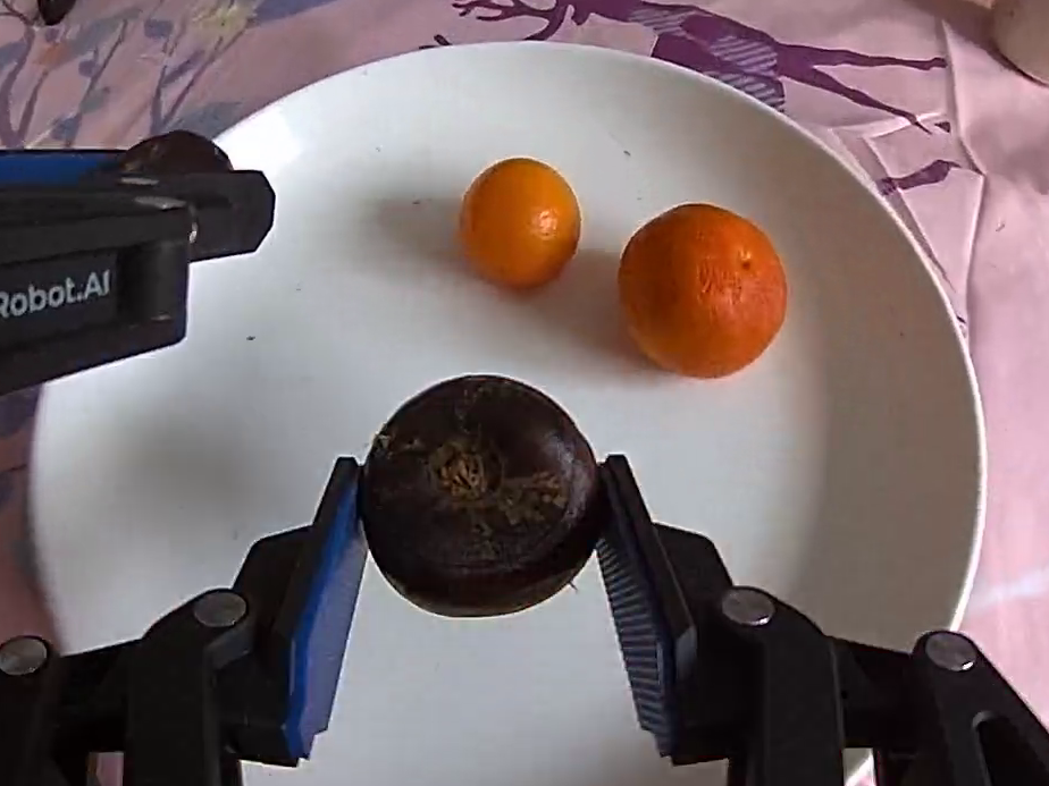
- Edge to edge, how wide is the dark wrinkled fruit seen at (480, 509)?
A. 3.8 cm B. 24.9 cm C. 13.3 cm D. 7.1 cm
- A. 3.8 cm
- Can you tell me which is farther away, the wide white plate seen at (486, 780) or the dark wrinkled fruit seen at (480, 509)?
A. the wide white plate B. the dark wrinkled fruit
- A. the wide white plate
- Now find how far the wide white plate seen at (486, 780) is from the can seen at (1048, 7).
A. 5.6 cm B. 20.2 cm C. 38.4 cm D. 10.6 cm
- C. 38.4 cm
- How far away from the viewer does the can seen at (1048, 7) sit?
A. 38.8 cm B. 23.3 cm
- B. 23.3 cm
